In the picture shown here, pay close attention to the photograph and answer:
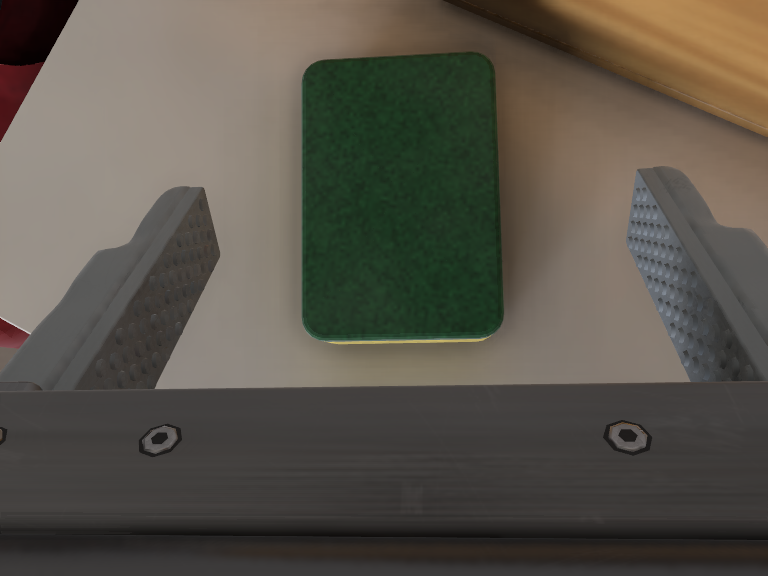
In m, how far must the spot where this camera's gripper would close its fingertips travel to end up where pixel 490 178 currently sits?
0.060

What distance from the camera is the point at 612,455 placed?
2.67 inches

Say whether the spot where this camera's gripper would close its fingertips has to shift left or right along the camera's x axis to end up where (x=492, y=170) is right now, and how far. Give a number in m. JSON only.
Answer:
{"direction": "right", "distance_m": 0.027}

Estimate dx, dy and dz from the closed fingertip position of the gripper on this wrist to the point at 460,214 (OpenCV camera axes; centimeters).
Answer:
(1.7, -0.5, 5.1)

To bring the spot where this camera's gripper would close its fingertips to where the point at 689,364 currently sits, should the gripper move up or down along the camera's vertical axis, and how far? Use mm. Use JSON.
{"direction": "down", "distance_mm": 32}

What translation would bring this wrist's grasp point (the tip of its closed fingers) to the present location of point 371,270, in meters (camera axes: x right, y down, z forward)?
(-0.012, 0.012, 0.052)

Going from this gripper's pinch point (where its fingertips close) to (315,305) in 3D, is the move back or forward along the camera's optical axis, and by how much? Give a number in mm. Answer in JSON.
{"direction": "forward", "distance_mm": 52}

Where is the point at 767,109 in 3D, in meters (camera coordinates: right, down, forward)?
(0.128, -0.059, 0.223)

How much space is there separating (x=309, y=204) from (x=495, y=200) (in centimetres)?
6.0

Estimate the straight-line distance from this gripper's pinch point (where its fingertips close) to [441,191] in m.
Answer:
0.055

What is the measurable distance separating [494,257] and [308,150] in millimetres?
70

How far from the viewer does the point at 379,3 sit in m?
0.259

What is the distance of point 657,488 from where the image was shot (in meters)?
0.064

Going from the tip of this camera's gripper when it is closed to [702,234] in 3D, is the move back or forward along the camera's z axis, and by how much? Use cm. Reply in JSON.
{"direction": "back", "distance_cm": 3.8}

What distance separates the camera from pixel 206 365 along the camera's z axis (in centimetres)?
24.9

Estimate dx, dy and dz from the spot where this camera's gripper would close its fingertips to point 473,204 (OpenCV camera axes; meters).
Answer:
(0.021, -0.009, 0.051)

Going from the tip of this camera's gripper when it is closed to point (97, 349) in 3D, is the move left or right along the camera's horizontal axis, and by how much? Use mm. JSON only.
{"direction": "left", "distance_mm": 55}

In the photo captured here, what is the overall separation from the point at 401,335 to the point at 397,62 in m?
0.090

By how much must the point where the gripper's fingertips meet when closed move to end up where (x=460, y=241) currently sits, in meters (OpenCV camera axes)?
(0.017, 0.003, 0.050)

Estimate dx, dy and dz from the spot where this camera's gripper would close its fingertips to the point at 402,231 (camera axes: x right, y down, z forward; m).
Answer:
(-0.002, 0.000, 0.052)
